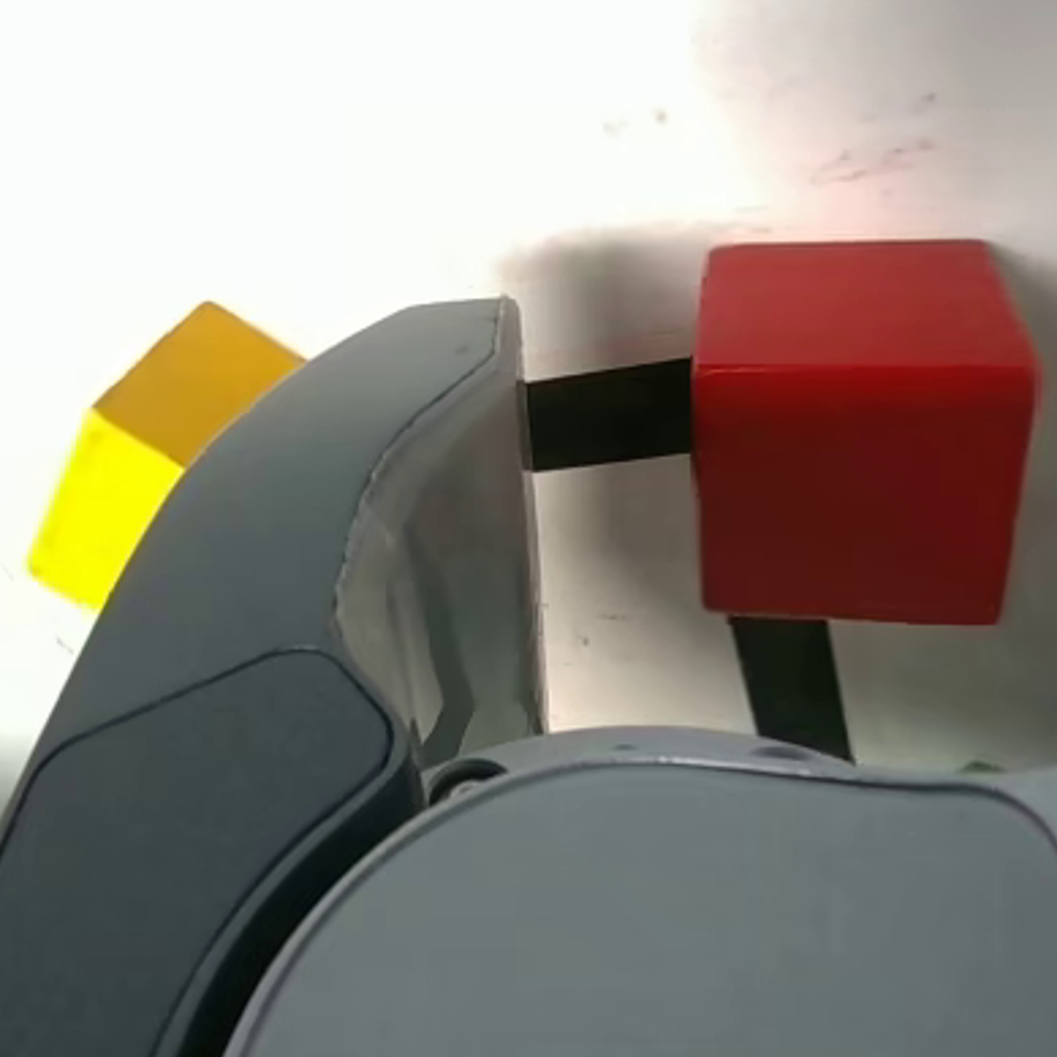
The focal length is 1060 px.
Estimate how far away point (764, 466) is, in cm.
13.1
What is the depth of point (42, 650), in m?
0.25
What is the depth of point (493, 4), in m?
0.15
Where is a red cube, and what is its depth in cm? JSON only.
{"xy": [860, 430], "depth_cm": 12.6}
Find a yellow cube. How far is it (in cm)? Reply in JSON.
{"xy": [148, 460], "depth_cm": 15.9}
